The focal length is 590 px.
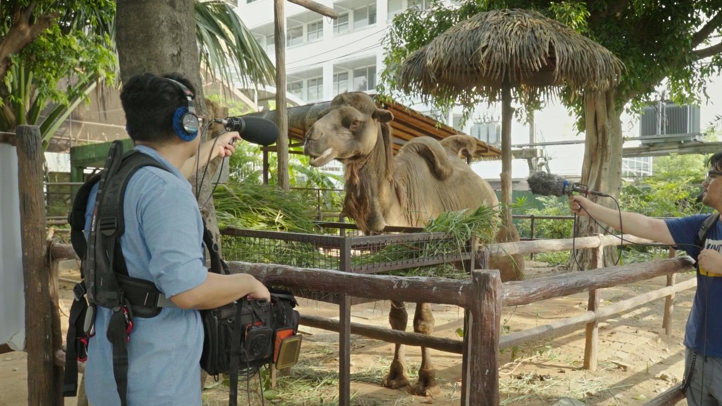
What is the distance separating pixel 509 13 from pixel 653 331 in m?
3.98

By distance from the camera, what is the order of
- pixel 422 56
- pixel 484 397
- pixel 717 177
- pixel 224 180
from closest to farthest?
pixel 484 397
pixel 717 177
pixel 224 180
pixel 422 56

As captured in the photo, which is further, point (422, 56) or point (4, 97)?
point (4, 97)

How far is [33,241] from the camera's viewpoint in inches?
138

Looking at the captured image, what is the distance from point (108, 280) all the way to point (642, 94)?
1028 cm

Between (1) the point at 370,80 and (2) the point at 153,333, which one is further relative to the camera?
(1) the point at 370,80

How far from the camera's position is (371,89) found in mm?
29719

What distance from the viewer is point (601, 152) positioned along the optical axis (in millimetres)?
10136

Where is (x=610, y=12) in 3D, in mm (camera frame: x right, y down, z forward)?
(4075, -3109, 9446)

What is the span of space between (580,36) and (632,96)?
13.4 feet

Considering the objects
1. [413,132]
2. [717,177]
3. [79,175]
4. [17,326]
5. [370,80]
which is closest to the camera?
[717,177]

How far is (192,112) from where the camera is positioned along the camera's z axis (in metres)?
1.85

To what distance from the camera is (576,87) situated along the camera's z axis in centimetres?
636

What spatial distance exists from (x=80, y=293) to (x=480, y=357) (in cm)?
127

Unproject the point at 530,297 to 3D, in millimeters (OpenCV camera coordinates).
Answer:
(576, 318, 1941)

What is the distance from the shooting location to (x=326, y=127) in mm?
3945

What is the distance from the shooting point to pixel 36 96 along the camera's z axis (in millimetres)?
12137

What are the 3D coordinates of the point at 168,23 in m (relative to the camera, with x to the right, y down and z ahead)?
(-0.97, -0.92, 3.28)

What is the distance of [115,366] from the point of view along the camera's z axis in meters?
1.65

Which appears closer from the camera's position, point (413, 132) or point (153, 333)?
point (153, 333)

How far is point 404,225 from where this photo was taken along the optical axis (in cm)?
451

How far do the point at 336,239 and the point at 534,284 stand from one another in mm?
1085

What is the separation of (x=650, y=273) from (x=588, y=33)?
7153 millimetres
